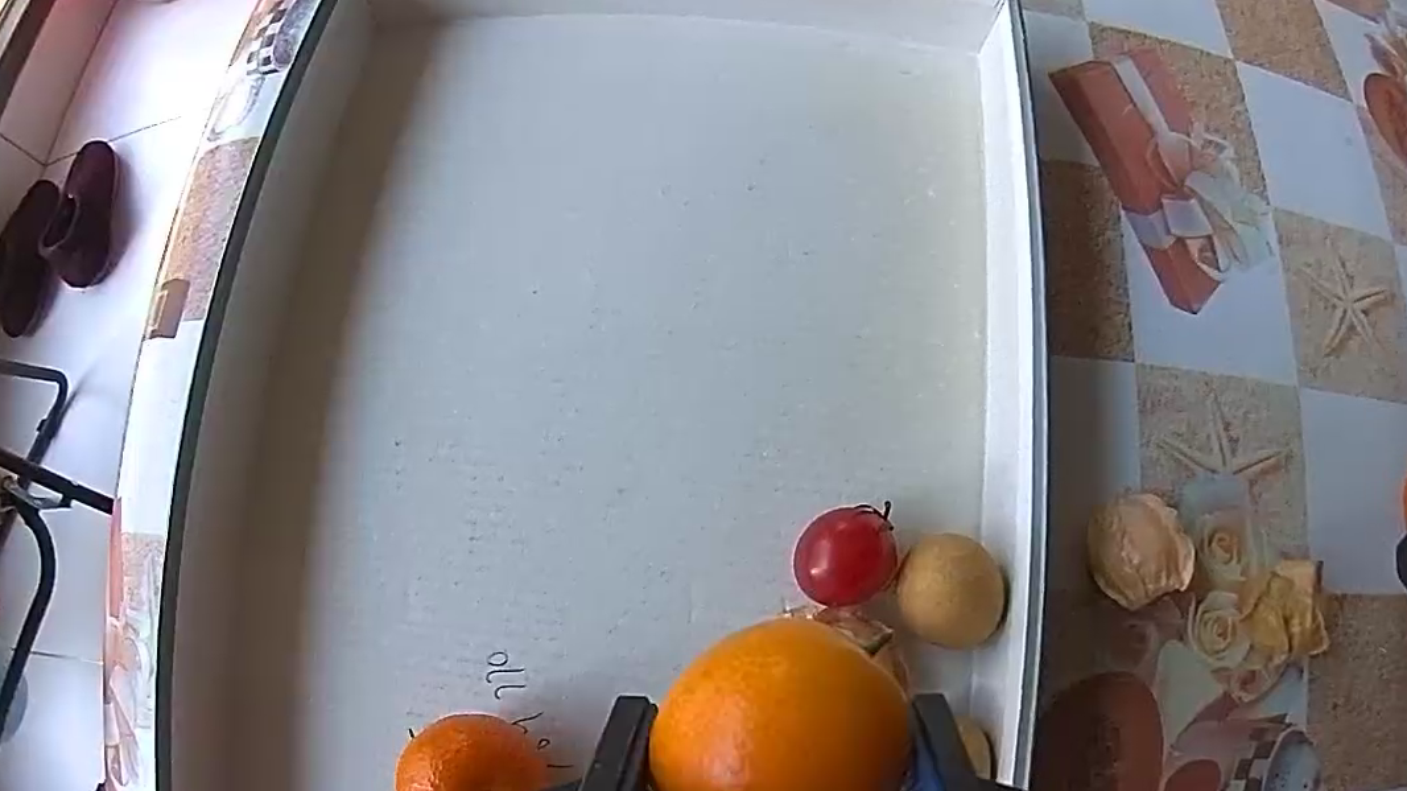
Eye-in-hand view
[request] If the two vertical halves of the frame changed places, would the yellowish fruit at column 953, row 592 be found to the right of the centre line?
(a) yes
(b) no
[reply] (b) no
[request] Which side of the image, left or right, is farther from the yellowish fruit at column 953, row 592?
(a) right
(b) left
[reply] (b) left
